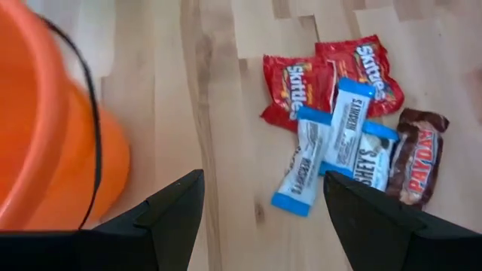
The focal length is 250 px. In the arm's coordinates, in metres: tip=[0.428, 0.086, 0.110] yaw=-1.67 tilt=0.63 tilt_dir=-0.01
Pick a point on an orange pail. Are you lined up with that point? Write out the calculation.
Orange pail: at (47, 142)
Where the gripper would land, going straight down: (262, 194)
Gap right in the picture ≈ -0.089 m
Gap up in the picture ≈ 0.014 m
Picture right, in the arm's axes = (cos(yaw), sin(yaw)) = (cos(-1.67), sin(-1.67)) = (-0.099, -0.995)
Picture up, in the arm's axes = (-sin(yaw), cos(yaw)) = (0.995, -0.099)
Move = gap right × picture right + gap up × picture up = -0.089 × (-0.099, -0.995) + 0.014 × (0.995, -0.099) = (0.023, 0.087) m
Goal = tip + move = (0.428, 0.086) + (0.023, 0.087) = (0.451, 0.173) m
Distance to move = √(0.023² + 0.087²) = 0.090 m
Lined up (within 0.02 m)? 0.090 ≥ 0.02, so no
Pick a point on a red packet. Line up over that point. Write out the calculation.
Red packet: at (300, 77)
Where the gripper would land, going straight down: (262, 194)
Gap right in the picture ≈ 0.037 m
Gap up in the picture ≈ 0.106 m
Picture right, in the arm's axes = (cos(yaw), sin(yaw)) = (cos(-1.67), sin(-1.67)) = (-0.099, -0.995)
Picture up, in the arm's axes = (-sin(yaw), cos(yaw)) = (0.995, -0.099)
Move = gap right × picture right + gap up × picture up = 0.037 × (-0.099, -0.995) + 0.106 × (0.995, -0.099) = (0.102, -0.047) m
Goal = tip + move = (0.428, 0.086) + (0.102, -0.047) = (0.530, 0.039) m
Distance to move = √(0.102² + (-0.047)²) = 0.112 m
Already lined up (within 0.02 m)? 0.112 ≥ 0.02, so no
